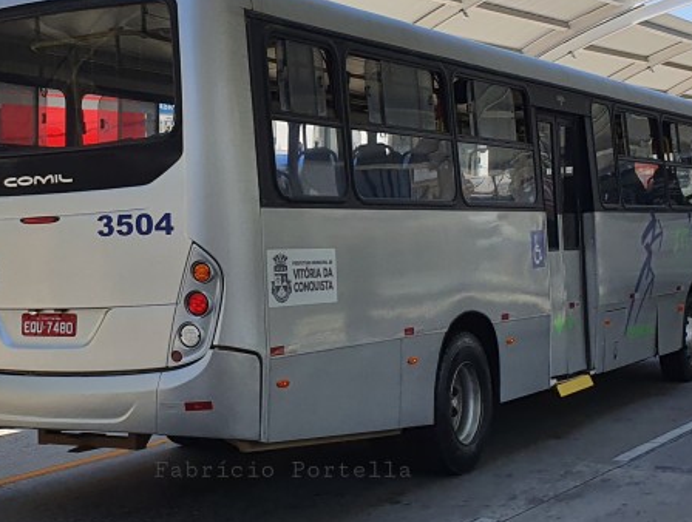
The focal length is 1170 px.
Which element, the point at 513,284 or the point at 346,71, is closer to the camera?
the point at 346,71

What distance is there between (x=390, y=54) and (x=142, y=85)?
1899 mm

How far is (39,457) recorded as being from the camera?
8780 mm

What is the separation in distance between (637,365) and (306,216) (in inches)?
330

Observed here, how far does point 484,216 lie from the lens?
27.6 feet

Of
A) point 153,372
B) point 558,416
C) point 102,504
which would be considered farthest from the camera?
point 558,416

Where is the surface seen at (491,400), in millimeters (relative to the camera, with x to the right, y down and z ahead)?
(1040, 996, 8416)

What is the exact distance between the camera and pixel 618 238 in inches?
422

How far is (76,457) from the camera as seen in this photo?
8.70m

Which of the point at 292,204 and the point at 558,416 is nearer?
the point at 292,204

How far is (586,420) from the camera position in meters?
10.2

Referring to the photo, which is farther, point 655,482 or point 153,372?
point 655,482

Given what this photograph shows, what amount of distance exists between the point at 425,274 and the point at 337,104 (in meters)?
1.35

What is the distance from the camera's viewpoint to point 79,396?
617 centimetres

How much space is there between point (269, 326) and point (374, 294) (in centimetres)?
105

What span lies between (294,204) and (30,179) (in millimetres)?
1479

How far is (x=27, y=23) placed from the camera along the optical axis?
664 centimetres

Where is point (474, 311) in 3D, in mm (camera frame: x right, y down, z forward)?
(893, 347, 8163)

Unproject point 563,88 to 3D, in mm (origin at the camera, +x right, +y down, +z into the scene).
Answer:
(1810, -1438, 9805)

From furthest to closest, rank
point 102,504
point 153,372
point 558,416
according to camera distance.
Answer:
point 558,416 → point 102,504 → point 153,372

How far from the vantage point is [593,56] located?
1314 inches

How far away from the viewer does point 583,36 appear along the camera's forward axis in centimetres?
2976

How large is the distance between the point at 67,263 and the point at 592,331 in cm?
527
